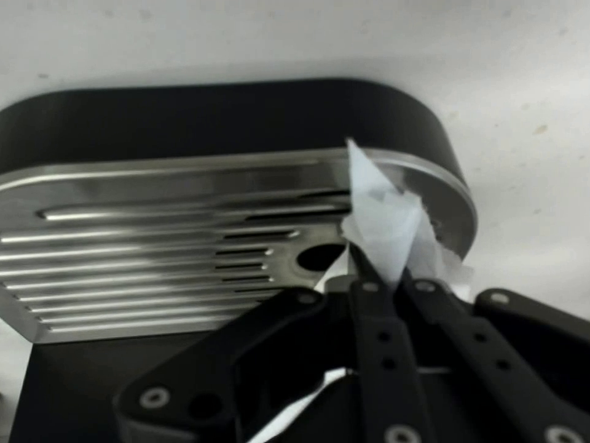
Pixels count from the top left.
How far away from the viewer does the spot at pixel (28, 234) sit (mm)? A rough figure will do.
Answer:
154 mm.
Nearer to camera: the spot at pixel (378, 229), or the spot at pixel (52, 405)?
Answer:
The spot at pixel (378, 229).
Which is closer: the spot at pixel (181, 296), the spot at pixel (28, 259)?
Answer:
The spot at pixel (28, 259).
